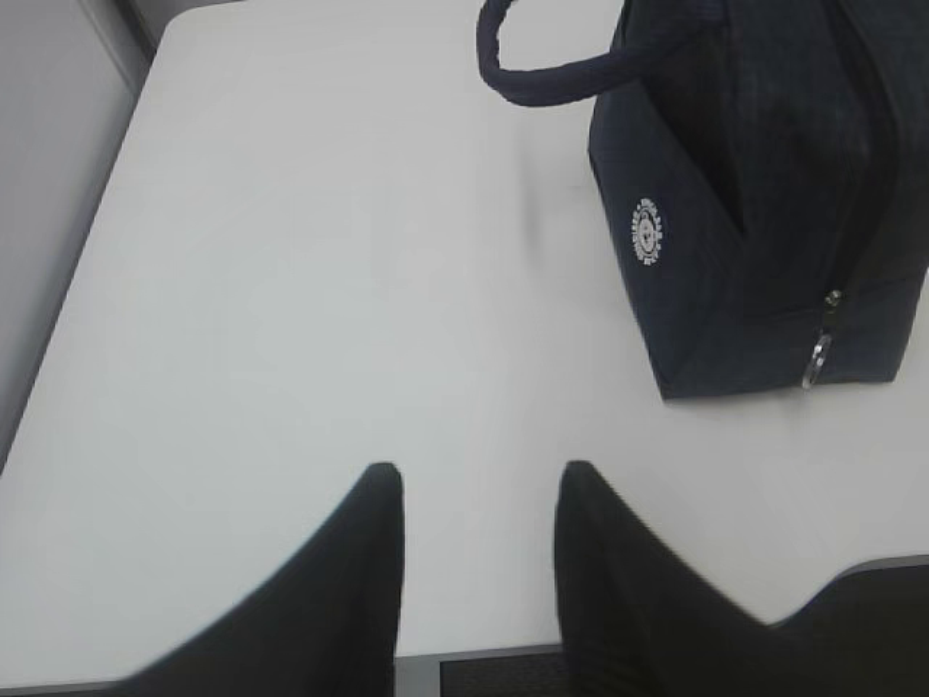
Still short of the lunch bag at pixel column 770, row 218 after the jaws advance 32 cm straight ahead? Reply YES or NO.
NO
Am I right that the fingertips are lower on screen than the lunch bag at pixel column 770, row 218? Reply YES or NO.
YES.
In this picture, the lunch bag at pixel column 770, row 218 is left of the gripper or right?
It's right for the lunch bag at pixel column 770, row 218.
